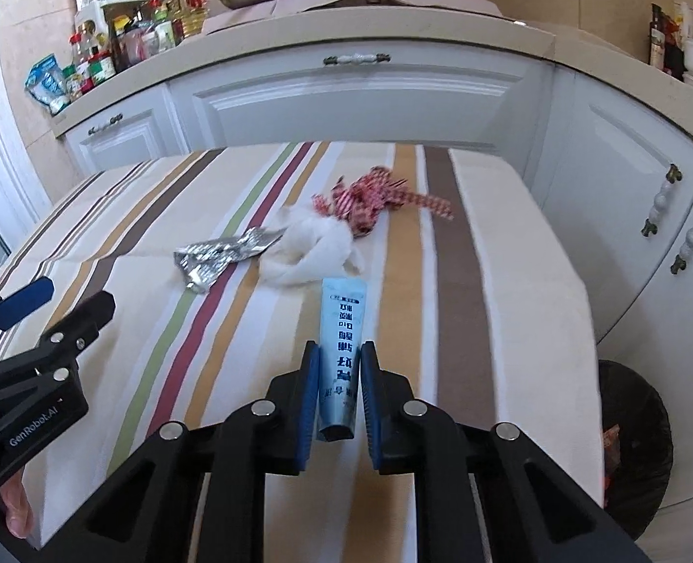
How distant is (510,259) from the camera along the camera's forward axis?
18.3 centimetres

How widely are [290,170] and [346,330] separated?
217 millimetres

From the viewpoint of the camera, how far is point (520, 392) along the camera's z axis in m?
0.122

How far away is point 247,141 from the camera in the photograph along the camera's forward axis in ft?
1.847

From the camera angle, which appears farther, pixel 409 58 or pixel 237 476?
pixel 409 58

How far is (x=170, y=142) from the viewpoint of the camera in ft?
1.763

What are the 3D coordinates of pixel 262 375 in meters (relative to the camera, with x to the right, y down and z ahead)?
(-0.042, 0.047, 0.141)

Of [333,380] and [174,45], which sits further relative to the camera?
[174,45]

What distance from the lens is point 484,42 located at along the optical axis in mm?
371

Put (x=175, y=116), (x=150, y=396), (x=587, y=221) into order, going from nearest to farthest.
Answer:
(x=150, y=396), (x=587, y=221), (x=175, y=116)

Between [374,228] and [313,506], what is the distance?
17.6 centimetres

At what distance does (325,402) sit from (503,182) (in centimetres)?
25.9

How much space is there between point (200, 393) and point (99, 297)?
0.074m

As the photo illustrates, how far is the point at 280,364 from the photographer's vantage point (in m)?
0.145

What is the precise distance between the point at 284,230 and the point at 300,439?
0.440ft

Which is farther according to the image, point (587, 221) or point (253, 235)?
point (587, 221)

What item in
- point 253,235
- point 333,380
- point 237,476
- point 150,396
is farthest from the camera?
point 253,235

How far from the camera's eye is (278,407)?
7.8 cm

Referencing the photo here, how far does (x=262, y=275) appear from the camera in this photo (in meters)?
0.173

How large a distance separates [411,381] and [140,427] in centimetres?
14.5

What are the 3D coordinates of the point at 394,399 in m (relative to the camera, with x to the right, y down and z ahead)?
(0.014, 0.035, 0.084)

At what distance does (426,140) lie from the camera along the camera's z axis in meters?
0.559

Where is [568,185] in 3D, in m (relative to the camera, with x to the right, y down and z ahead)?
(0.456, -0.193, 0.469)
